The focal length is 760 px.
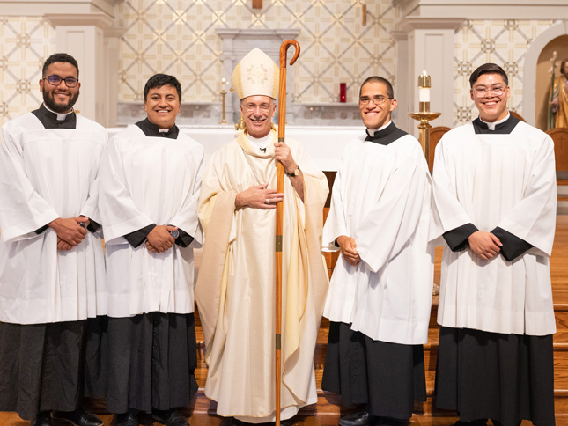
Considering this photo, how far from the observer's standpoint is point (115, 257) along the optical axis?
3815 millimetres

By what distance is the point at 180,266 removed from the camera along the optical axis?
3.85 metres

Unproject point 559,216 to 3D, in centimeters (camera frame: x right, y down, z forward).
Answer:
(352, 4, 978)

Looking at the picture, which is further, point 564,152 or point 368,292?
point 564,152

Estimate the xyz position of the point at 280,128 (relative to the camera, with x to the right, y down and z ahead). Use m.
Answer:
(-0.02, -0.39, 3.46)

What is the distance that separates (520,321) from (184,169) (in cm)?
181

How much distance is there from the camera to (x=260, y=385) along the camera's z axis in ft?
12.3

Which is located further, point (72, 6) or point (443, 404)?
point (72, 6)

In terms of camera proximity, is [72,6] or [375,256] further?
[72,6]

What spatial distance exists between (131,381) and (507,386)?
1843mm

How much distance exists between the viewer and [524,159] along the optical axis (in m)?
3.74

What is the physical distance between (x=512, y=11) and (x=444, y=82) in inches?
53.0

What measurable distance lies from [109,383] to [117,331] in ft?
0.87

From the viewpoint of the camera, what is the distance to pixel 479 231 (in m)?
3.64

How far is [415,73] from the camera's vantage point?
1050cm

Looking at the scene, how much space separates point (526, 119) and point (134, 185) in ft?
25.7

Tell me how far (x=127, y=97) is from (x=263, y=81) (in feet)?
26.9

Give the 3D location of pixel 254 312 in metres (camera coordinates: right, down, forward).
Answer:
(-0.14, 0.49, 3.77)

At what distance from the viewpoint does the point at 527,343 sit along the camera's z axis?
12.2ft

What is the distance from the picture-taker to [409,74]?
10.8 metres

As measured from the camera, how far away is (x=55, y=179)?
150 inches
